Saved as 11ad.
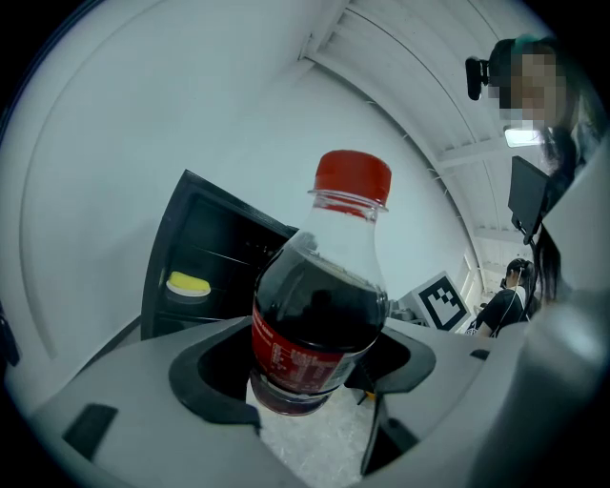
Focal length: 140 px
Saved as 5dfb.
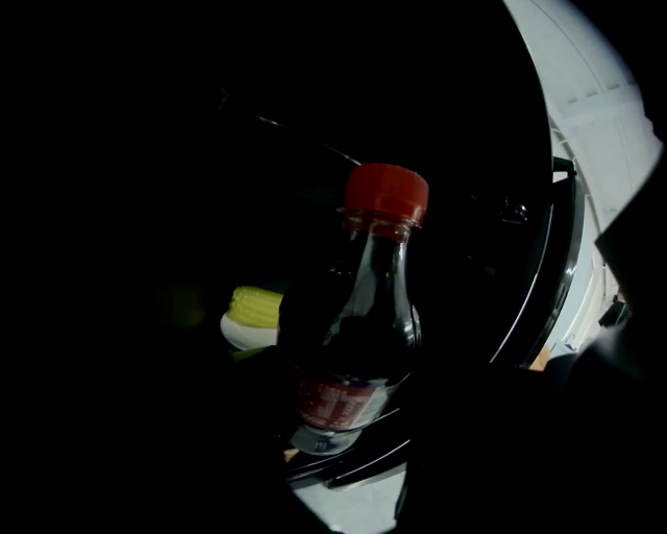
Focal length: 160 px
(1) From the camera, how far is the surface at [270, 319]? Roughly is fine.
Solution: roughly 0.2 metres
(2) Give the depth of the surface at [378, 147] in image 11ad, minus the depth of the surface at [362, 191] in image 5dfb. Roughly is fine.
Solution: 1.2 metres
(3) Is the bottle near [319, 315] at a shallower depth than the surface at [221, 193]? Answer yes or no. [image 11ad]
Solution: yes
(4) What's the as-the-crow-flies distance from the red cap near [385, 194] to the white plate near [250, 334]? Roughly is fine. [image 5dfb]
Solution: roughly 0.2 metres
